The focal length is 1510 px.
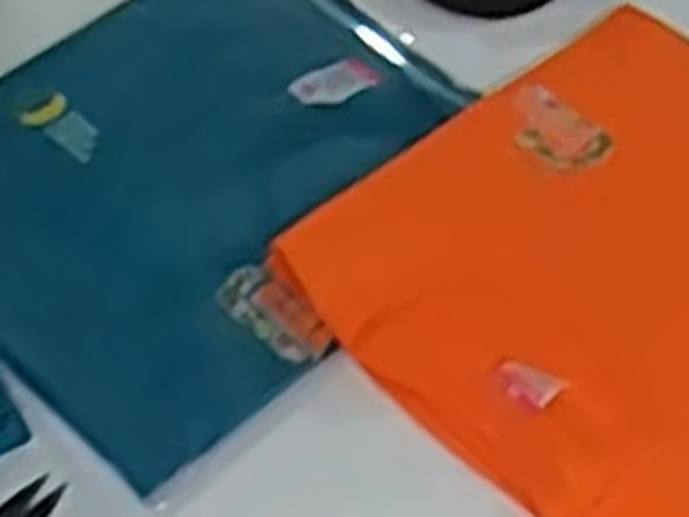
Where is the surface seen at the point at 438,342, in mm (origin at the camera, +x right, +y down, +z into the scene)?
(49, 44, 796)

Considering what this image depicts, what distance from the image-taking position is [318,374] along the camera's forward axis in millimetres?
789

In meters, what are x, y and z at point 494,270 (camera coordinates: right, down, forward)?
(0.081, 0.006, 0.820)

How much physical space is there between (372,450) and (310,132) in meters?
0.21

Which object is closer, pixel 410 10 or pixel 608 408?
pixel 608 408

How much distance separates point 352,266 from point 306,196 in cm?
6.8

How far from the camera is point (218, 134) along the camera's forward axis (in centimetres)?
88.1

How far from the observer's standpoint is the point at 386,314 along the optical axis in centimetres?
80.3

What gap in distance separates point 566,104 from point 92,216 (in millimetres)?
286

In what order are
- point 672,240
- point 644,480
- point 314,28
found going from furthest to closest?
point 314,28 > point 672,240 > point 644,480

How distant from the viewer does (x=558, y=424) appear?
2.534 feet

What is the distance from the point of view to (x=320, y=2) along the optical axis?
37.76 inches

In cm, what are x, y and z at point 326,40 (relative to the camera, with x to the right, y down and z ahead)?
(-1.1, -13.5, 93.1)

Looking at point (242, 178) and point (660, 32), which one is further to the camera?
point (660, 32)

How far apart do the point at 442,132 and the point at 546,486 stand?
0.736 ft

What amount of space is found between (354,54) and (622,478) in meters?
0.32

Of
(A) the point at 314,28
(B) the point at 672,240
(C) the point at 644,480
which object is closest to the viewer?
(C) the point at 644,480

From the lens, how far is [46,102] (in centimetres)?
89.3

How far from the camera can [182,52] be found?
921 mm

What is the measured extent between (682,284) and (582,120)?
0.12m

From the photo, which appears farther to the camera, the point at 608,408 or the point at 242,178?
the point at 242,178

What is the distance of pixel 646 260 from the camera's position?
33.05 inches

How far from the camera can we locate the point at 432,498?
29.35 inches
